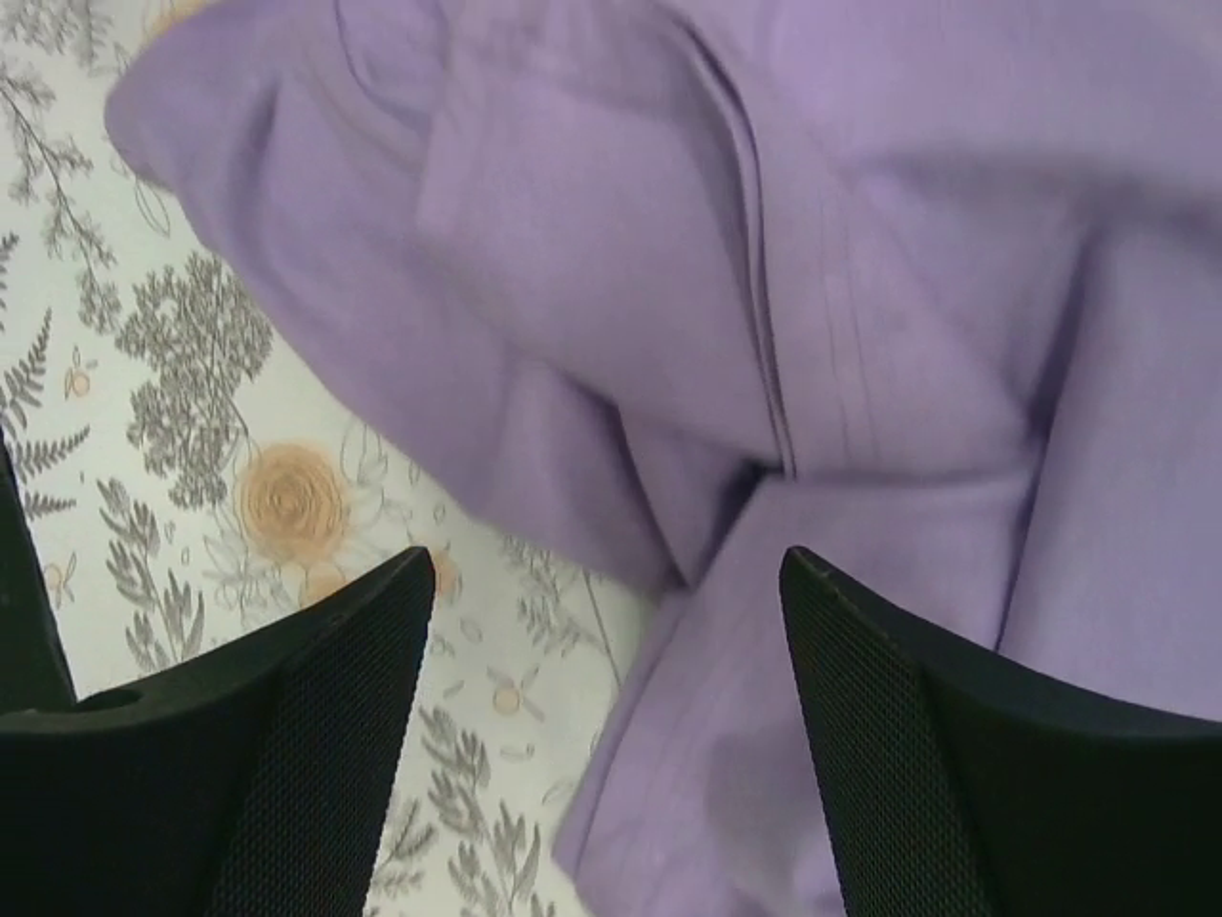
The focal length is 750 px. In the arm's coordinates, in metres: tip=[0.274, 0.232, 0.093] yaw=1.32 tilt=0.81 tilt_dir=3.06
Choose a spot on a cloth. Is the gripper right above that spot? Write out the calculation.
Cloth: at (846, 277)
Where the gripper would land: (644, 522)
Gap right in the image ≈ 0.048 m
Gap up in the image ≈ 0.058 m
Image right, in the arm's axes = (cos(yaw), sin(yaw)) = (cos(1.32), sin(1.32)) = (0.248, 0.969)
Image up, in the arm's axes = (-sin(yaw), cos(yaw)) = (-0.969, 0.248)
Move = gap right · image right + gap up · image up = 0.048 · (0.248, 0.969) + 0.058 · (-0.969, 0.248) = (-0.044, 0.061) m
Goal = tip + move = (0.274, 0.232) + (-0.044, 0.061) = (0.230, 0.293) m
Length of the move = √((-0.044)² + 0.061²) = 0.075 m
Lined up (within 0.02 m)? 0.075 ≥ 0.02, so no
